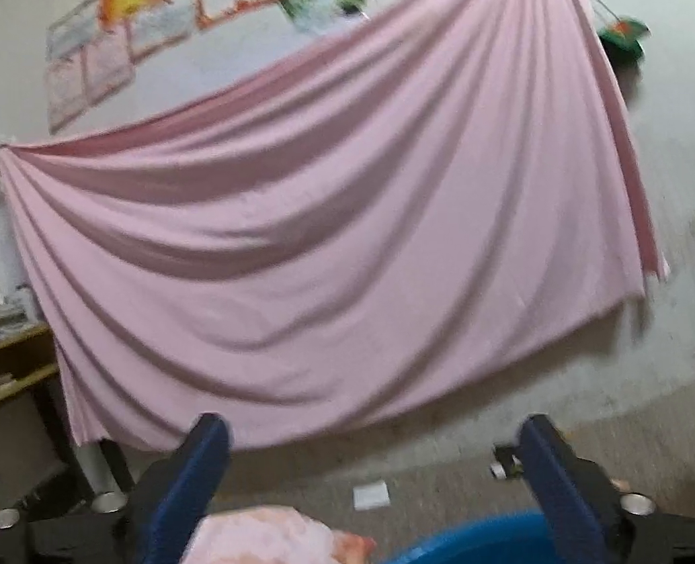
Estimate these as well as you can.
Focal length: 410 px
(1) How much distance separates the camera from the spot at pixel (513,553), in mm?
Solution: Roughly 261 millimetres.
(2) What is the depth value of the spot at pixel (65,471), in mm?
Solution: Roughly 1188 millimetres.
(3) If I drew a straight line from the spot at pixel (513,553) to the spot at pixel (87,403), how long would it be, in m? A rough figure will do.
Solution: Roughly 1.26 metres.
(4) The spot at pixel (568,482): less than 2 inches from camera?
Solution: No.
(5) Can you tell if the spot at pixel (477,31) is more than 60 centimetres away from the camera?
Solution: Yes.
